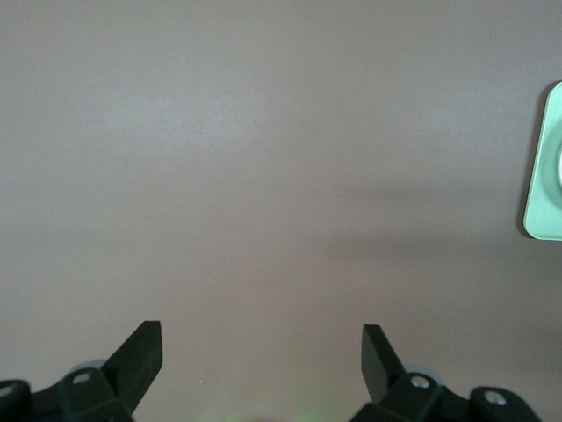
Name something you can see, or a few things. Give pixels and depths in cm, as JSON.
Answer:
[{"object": "tray", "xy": [543, 167], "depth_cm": 56.9}]

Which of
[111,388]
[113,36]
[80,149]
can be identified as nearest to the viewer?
[111,388]

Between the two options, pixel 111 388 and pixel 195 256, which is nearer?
pixel 111 388

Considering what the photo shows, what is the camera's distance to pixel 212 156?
23.30 inches

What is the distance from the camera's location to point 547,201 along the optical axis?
580mm

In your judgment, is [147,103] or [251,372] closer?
[147,103]

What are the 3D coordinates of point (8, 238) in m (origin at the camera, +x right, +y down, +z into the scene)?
(-0.517, 0.045, 0.633)

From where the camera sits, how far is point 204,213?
611 mm

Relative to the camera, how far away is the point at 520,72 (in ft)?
1.799

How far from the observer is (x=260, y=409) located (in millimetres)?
682

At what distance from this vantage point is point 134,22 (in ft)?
1.820

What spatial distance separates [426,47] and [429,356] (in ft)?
1.811

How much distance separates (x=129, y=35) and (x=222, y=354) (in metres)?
0.595

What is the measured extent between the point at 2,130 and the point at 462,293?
87.5 centimetres

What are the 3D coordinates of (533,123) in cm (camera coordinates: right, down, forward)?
(41.6, -15.2, 56.2)

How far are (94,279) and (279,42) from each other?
0.544m

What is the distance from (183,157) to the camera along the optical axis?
594mm

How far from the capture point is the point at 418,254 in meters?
0.611
